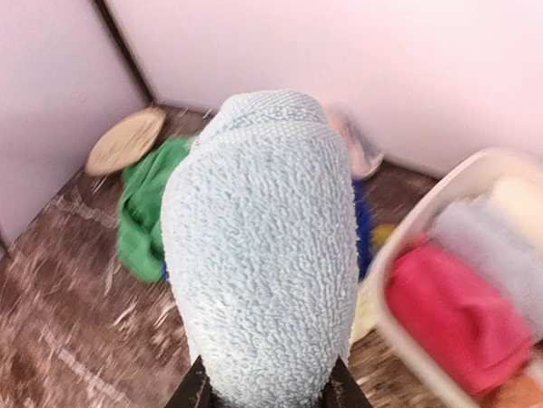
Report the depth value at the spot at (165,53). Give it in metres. 0.630 m
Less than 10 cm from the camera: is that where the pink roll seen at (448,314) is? no
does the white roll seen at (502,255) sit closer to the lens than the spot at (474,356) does no
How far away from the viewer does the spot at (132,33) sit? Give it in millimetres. 634 mm
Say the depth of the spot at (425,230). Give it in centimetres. 26.4 cm
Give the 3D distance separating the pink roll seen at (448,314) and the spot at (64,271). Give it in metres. 0.560 m
